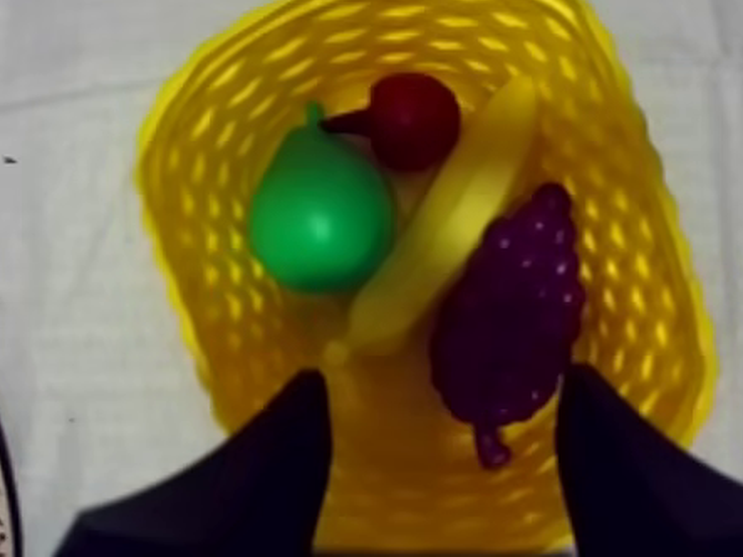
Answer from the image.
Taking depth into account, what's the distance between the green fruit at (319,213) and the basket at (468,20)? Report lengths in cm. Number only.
10.2
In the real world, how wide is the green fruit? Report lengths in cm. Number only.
6.3
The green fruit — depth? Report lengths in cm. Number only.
25.6
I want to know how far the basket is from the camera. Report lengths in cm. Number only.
26.6
